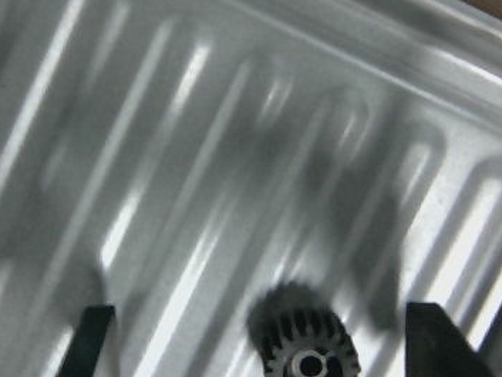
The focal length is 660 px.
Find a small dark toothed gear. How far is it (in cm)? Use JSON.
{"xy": [310, 359], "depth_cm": 15.2}
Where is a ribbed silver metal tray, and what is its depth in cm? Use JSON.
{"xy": [63, 76], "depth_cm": 15.0}
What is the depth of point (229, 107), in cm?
15.3
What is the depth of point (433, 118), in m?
0.156
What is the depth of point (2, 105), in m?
0.150
